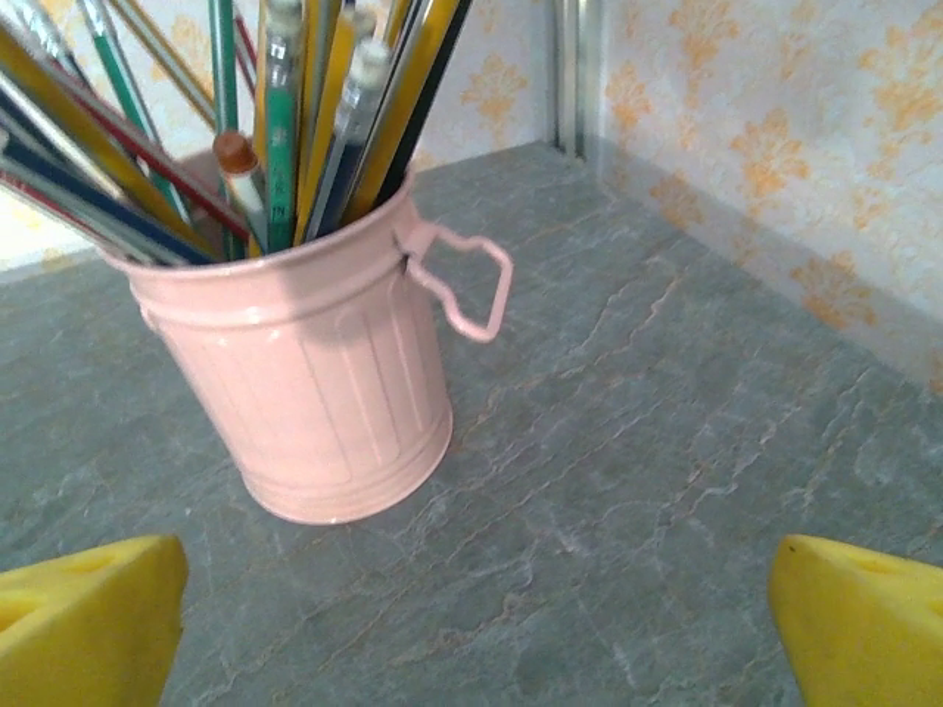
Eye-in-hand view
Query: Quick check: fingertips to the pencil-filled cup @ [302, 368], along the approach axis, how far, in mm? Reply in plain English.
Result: Along the gripper's pointing direction, the pencil-filled cup @ [302, 368] lies ahead of the fingertips by 79 millimetres.
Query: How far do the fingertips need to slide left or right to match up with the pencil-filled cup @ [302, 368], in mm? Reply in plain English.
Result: The lateral shift required before the jaws line up with the pencil-filled cup @ [302, 368] is 51 millimetres to the left.
